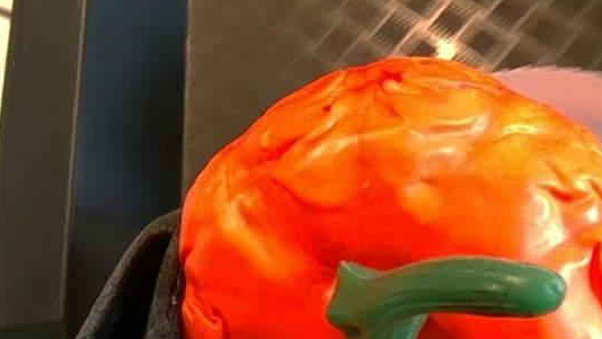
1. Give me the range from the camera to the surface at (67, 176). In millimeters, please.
Around 193 mm.
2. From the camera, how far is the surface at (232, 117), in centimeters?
Around 22.2 cm.
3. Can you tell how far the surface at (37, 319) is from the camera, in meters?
Around 0.178 m.
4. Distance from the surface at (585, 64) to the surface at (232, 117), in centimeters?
Around 10.0 cm.
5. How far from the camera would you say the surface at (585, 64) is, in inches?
Around 7.3 in.
